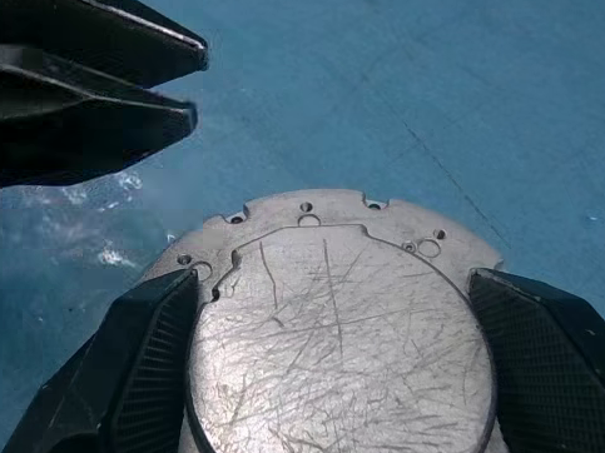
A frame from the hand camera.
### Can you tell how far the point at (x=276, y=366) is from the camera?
0.088 m.

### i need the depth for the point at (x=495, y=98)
0.215 m.

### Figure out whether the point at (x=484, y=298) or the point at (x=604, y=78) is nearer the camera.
The point at (x=484, y=298).

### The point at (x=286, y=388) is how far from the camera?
0.086 m.

